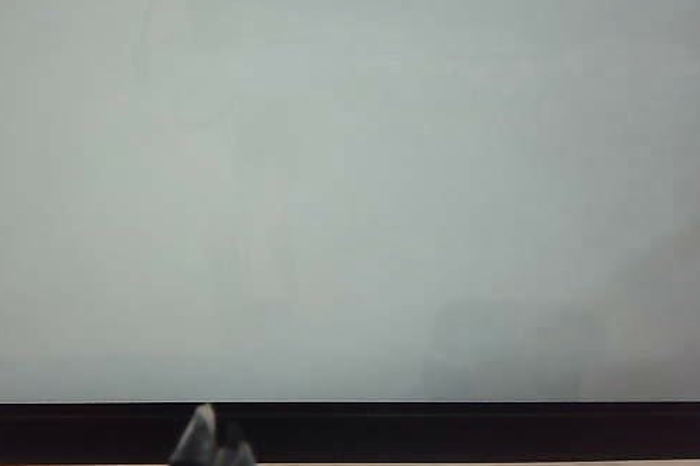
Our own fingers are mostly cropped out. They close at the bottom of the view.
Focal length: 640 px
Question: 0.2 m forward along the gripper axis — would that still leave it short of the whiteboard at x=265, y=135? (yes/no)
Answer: Yes

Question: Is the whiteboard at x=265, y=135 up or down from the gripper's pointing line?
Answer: Down

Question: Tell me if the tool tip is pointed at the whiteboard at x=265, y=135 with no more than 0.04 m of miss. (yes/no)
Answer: No

